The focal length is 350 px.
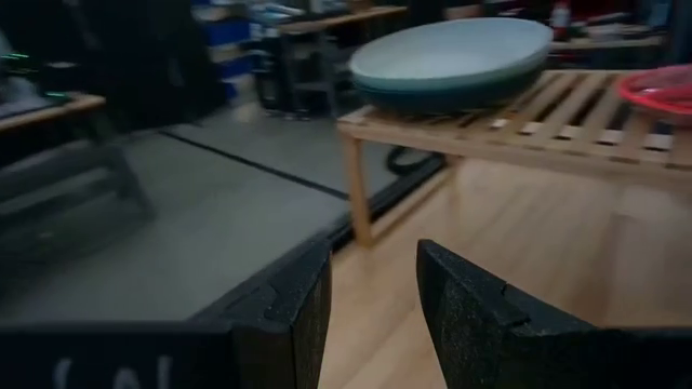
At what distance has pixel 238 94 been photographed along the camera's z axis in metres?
5.454

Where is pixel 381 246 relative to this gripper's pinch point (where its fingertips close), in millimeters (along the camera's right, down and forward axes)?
(32, 44, 344)

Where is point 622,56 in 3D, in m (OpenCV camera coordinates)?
(1.717, -0.887, 2.172)

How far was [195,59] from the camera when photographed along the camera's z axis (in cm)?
480.8

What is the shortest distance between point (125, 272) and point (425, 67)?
2167 mm

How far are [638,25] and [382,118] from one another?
297.5cm

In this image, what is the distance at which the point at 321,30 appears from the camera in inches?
142.34

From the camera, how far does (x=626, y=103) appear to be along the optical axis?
0.983 feet

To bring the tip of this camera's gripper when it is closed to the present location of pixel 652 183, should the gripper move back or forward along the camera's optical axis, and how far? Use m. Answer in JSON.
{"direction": "forward", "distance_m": 0.109}

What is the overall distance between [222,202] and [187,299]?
1.021m

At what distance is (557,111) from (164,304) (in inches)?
72.69

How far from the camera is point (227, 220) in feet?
7.664

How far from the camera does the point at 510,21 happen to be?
38.5 centimetres

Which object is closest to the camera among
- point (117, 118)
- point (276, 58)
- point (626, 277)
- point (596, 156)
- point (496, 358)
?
point (496, 358)

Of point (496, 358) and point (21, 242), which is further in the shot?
point (21, 242)

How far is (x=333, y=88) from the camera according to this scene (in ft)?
12.583

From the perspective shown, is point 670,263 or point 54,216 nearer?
point 670,263

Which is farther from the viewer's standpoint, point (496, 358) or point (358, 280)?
point (358, 280)

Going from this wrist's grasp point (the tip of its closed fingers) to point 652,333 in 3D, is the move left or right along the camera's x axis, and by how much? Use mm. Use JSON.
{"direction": "right", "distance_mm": 21}

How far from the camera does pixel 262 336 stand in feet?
0.147

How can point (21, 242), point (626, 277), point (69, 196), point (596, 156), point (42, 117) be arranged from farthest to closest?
point (69, 196), point (21, 242), point (42, 117), point (626, 277), point (596, 156)

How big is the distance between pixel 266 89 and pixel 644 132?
4.571 meters

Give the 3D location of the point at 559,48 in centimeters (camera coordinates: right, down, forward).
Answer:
(142.6, -101.4, 234.1)

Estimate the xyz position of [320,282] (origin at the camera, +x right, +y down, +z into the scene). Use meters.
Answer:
(-0.006, 0.019, 0.080)

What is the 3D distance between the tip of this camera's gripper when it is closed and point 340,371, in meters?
0.237

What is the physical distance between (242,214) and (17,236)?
55.69 inches

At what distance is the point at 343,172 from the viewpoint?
2.811m
